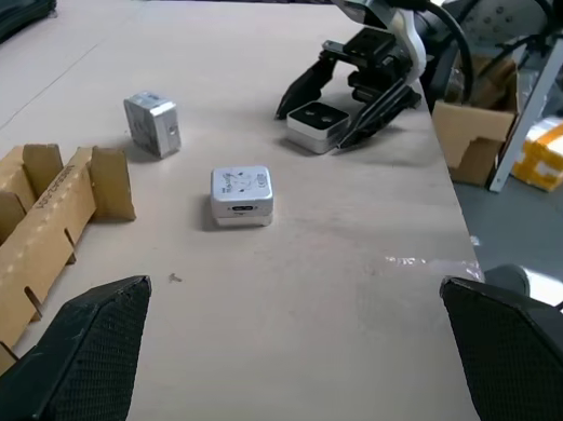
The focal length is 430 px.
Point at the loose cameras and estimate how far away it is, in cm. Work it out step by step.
Location: (241, 194)
Endpoints: (210, 195), (272, 195)
Size in pixels = 272 - 210 = 62 px
Actual size: about 3.9 cm
Distance from the camera = focal length * actual size / size in pixels = 430 * 3.9 / 62 = 27.0 cm
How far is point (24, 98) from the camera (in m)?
0.41
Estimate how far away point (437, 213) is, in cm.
28.7
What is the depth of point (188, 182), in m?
0.31
